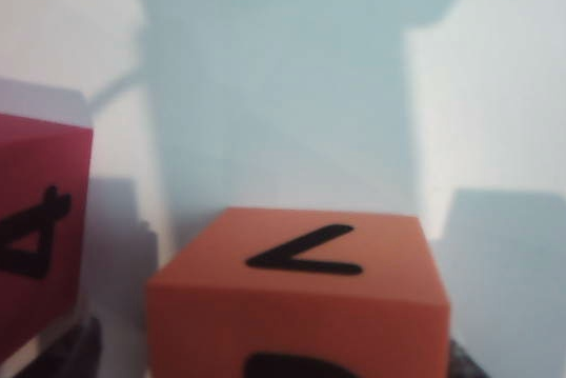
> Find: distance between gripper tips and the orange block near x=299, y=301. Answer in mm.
About 28 millimeters straight-line.
